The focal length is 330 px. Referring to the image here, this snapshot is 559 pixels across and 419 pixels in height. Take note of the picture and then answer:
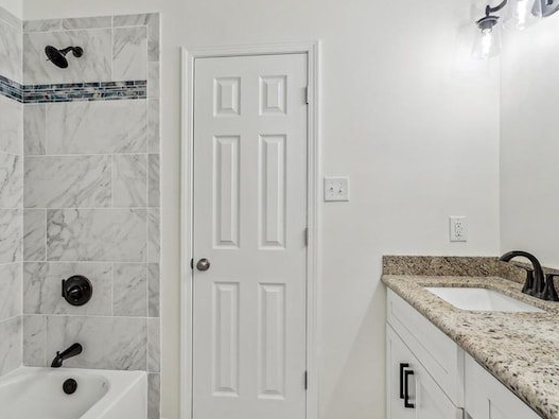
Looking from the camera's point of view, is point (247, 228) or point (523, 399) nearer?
point (523, 399)

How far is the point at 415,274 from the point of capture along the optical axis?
67.1 inches

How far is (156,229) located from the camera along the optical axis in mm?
1769

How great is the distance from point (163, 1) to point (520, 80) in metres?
1.84

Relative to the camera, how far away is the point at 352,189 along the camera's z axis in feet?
5.67

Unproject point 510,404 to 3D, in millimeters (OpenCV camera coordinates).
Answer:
(482, 408, 695)

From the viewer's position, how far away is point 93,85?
1802mm

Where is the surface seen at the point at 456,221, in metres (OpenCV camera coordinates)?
(0.90, 0.06, 1.69)

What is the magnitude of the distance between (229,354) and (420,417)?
0.94 m

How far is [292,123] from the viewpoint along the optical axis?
173 cm

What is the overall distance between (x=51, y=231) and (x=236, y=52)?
4.64ft

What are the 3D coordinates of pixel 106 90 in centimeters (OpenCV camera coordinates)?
(-95, -65, 179)

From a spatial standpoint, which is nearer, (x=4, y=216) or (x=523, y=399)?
(x=523, y=399)

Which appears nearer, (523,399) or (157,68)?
(523,399)

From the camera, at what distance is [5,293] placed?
1.71 m

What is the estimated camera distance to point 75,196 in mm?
1802

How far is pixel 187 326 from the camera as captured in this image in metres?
1.75

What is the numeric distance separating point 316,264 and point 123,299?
3.49 ft

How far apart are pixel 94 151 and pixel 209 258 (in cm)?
87

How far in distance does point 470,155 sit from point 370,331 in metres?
1.04

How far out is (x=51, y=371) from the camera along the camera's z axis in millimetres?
1738
